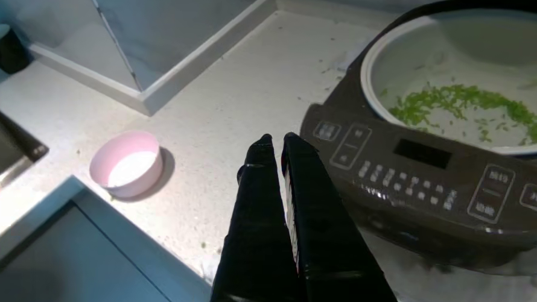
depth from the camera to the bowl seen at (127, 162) Its depth is about 666 millimeters.
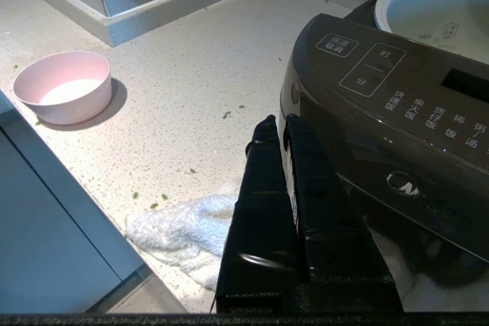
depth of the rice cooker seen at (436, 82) Its depth is about 171 millimeters.
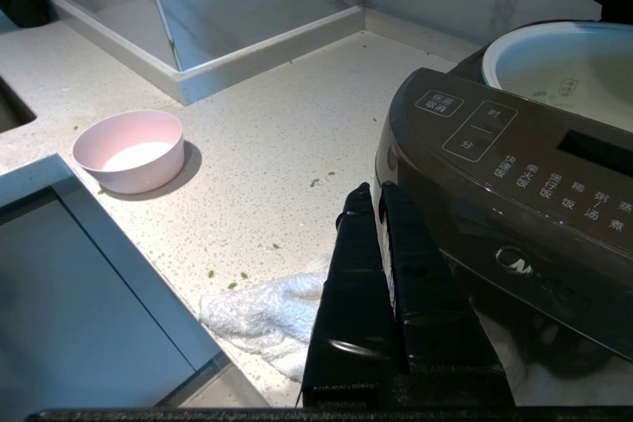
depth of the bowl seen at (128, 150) Its depth is about 478 millimeters.
